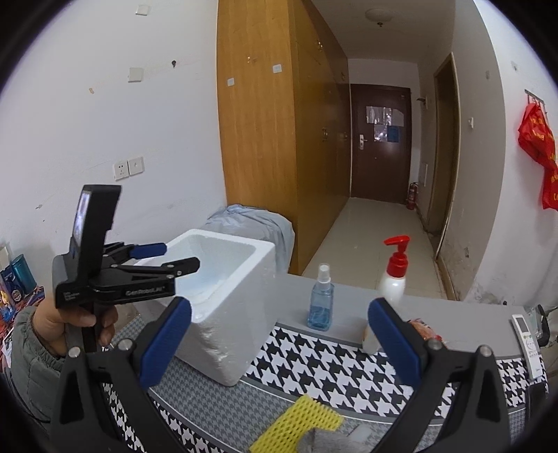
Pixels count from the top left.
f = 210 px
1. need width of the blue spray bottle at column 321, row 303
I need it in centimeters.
About 3.7 cm.
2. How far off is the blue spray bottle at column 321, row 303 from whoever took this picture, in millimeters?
About 327 mm.
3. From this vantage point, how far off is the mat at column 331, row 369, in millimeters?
About 277 mm.
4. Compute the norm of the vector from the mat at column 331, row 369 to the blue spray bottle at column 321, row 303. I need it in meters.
About 0.111 m.
